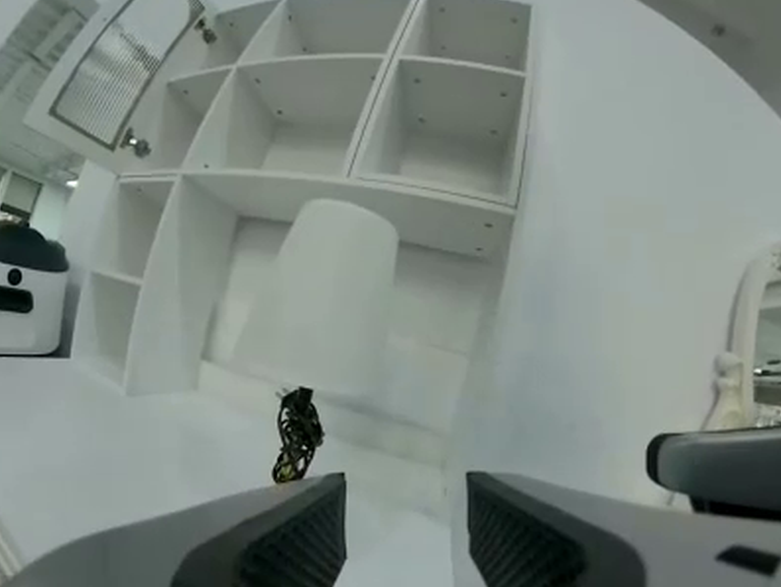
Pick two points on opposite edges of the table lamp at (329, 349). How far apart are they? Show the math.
Real span ≈ 13.3 cm
Opposite edges: (250, 311), (379, 373)
Span in pixels = √((379 − 250)² + (373 − 311)²) = 143 px
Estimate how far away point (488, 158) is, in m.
0.694
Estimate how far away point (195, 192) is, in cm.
57.5
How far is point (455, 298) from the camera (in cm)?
68.5
